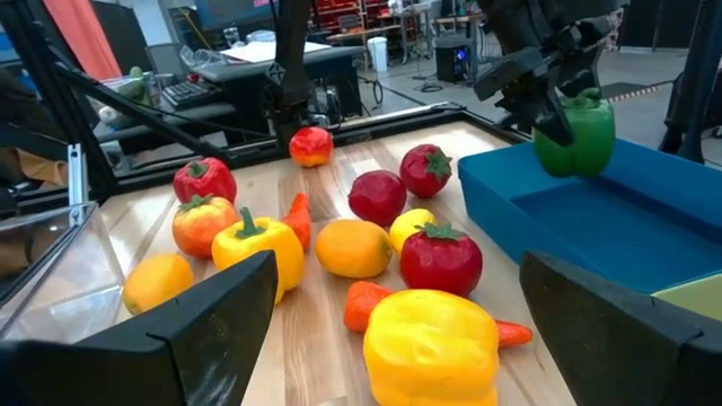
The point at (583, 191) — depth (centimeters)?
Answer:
I'd estimate 45.0 cm.
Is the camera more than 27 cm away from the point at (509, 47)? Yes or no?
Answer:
yes
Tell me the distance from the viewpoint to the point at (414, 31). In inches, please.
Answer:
The point at (414, 31) sits about 200.2 in away.
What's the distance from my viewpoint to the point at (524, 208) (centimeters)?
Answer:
Looks like 43.8 cm.
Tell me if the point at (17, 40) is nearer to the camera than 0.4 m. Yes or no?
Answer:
no
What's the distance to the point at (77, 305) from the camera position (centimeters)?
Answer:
Maybe 30.1 cm.
